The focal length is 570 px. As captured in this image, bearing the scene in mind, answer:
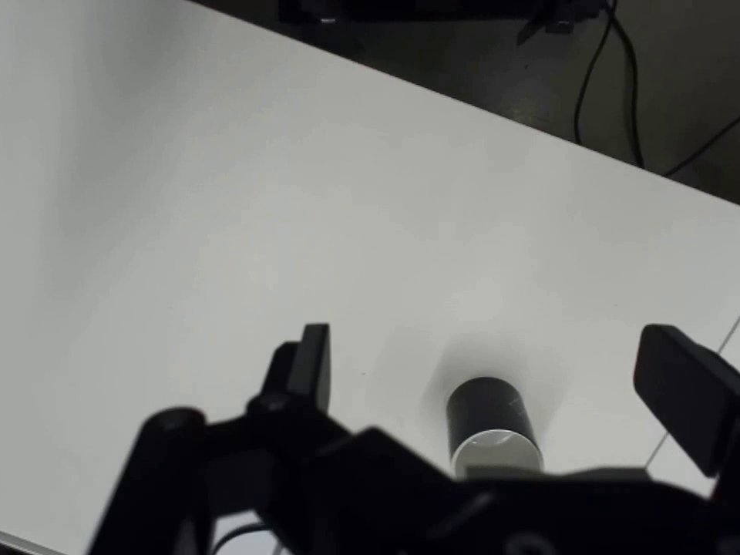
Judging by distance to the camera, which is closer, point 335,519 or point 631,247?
point 335,519

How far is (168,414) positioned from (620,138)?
4.636ft

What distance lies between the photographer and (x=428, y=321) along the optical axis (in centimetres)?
57.9

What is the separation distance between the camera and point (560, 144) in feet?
1.690

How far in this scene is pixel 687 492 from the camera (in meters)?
0.095

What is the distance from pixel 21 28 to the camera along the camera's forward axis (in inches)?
21.24

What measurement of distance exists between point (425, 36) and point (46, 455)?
3.583 ft

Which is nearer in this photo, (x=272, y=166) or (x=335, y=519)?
(x=335, y=519)

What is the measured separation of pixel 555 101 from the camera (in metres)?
1.298

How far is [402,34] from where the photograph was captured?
128.2cm

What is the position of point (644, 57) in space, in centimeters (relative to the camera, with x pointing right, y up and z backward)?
(61.2, 49.2, -125.8)

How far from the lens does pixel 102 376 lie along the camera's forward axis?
64.2 cm

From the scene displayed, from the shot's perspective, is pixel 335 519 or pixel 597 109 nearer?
pixel 335 519

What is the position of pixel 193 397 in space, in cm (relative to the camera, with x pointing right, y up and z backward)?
(-19.8, -13.5, -63.7)

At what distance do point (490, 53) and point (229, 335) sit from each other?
3.198ft

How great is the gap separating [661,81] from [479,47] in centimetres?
42.0

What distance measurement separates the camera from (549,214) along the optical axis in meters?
0.535

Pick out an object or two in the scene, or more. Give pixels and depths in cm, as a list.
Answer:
- mug [488, 409]: 53.2 cm
